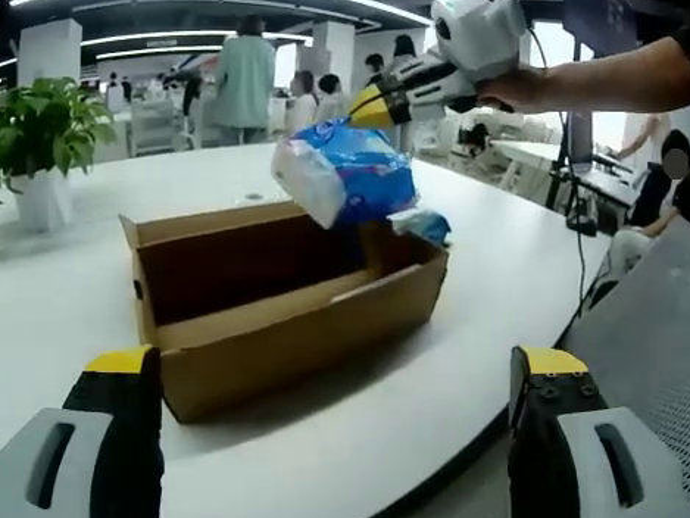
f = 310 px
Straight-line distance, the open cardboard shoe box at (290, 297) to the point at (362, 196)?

168mm.

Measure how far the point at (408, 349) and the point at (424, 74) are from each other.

281mm.

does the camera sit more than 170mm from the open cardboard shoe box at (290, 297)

Yes.

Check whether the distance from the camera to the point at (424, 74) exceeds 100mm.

Yes.

